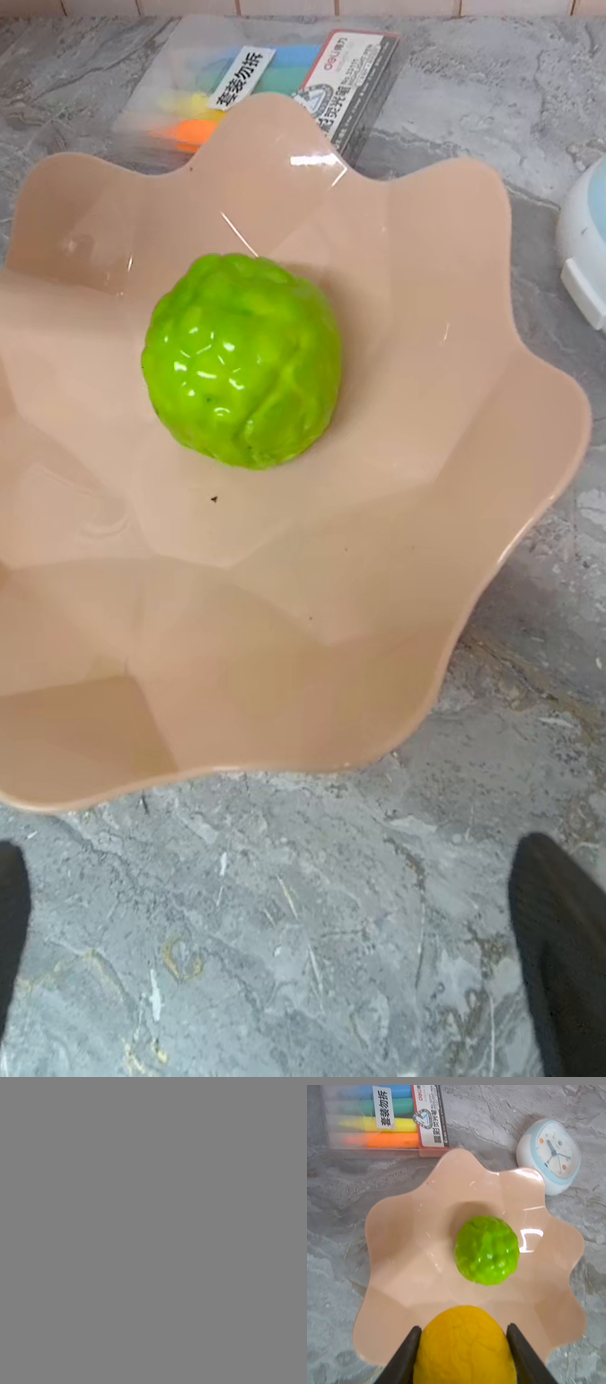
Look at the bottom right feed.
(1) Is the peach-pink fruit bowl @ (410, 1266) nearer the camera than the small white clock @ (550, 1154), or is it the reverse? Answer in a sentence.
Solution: For the peach-pink fruit bowl @ (410, 1266) versus the small white clock @ (550, 1154), closer to the camera is the peach-pink fruit bowl.
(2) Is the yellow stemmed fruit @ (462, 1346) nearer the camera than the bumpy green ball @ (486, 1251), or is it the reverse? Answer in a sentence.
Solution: For the yellow stemmed fruit @ (462, 1346) versus the bumpy green ball @ (486, 1251), closer to the camera is the yellow stemmed fruit.
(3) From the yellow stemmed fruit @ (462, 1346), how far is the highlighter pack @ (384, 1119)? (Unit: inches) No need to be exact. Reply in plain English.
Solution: Straight-line distance, the yellow stemmed fruit @ (462, 1346) to the highlighter pack @ (384, 1119): 9 in.
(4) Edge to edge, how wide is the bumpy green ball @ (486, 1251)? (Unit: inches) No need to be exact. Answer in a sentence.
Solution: Width-wise, the bumpy green ball @ (486, 1251) comes in at 3 in.
